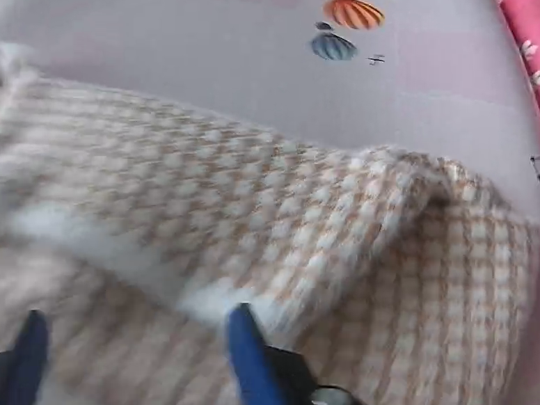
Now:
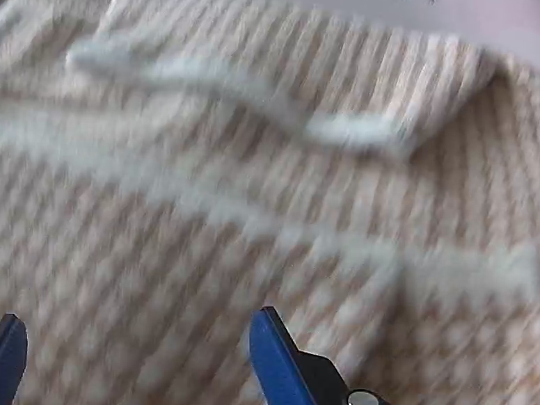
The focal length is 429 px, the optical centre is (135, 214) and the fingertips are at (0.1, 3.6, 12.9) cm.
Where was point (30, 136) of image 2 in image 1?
out of view
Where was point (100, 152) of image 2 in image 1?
out of view
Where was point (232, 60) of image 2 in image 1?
[108, 203]
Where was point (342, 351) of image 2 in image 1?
out of view
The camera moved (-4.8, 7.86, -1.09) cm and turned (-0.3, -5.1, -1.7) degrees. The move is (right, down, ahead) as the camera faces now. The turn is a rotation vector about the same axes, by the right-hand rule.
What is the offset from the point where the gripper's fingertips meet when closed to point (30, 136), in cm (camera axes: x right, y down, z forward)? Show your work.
Match in image 1: out of view, so can't triangulate
Estimated depth ≈ 22.0 cm
Right of the camera ≈ -5.6 cm
Down from the camera ≈ -4.2 cm
From the fingertips = (right, down, depth) - fingertips = (-5.6, -4.2, 22.0) - (0.1, 3.6, 12.9) = (-5.7, -7.8, 9.1) cm
If I closed now, would that point be between the fingertips? no
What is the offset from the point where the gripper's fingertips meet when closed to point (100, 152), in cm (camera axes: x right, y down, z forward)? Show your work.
Match in image 1: out of view, so can't triangulate
Estimated depth ≈ 19.7 cm
Right of the camera = (x - centre x) * depth / focal length = (100 - 135) * 19.7 / 429 = -1.6 cm
Down from the camera = (y - centre y) * depth / focal length = (152 - 214) * 19.7 / 429 = -2.8 cm
From the fingertips = (right, down, depth) - fingertips = (-1.6, -2.8, 19.7) - (0.1, 3.6, 12.9) = (-1.7, -6.4, 6.8) cm
If I closed now, would that point be between the fingertips? no
